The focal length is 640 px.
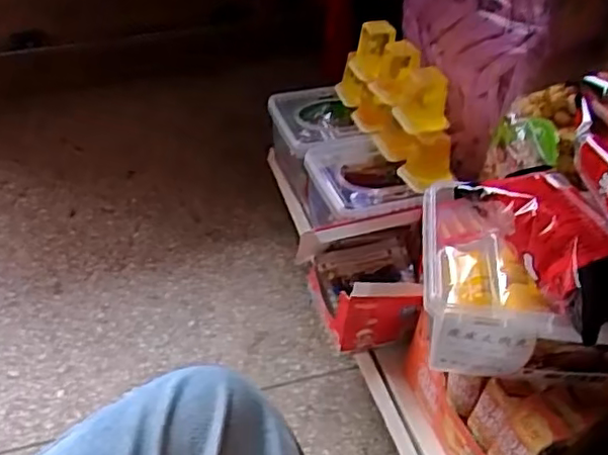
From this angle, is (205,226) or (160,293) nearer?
(160,293)

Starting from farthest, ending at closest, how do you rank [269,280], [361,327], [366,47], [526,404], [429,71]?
[269,280] → [366,47] → [429,71] → [361,327] → [526,404]

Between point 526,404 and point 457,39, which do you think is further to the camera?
point 457,39

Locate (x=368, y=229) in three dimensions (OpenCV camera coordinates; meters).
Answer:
(0.088, 0.002, 0.870)

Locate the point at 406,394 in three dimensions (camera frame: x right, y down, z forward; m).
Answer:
(0.125, 0.205, 0.779)

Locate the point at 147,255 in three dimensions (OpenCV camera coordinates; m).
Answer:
(-0.269, 0.048, 1.091)

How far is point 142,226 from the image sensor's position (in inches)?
45.31

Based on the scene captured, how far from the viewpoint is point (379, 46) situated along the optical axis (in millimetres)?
964

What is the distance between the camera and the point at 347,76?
1029 mm

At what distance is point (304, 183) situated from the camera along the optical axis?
101.1 centimetres

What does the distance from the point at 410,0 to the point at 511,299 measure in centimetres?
65.5

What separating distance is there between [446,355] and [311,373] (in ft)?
1.264

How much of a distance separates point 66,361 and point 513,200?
668 mm

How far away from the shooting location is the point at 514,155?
75.4 cm

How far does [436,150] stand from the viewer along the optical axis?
0.896 metres

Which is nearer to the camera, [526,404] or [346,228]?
[526,404]

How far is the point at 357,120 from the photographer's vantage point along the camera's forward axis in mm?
1050

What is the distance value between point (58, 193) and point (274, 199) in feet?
1.336

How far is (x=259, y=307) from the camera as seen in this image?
39.94 inches

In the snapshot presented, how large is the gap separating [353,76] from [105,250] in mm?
511

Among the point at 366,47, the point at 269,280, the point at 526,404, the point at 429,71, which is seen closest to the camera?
the point at 526,404

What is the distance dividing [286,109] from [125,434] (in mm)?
698

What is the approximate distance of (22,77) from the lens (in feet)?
4.816
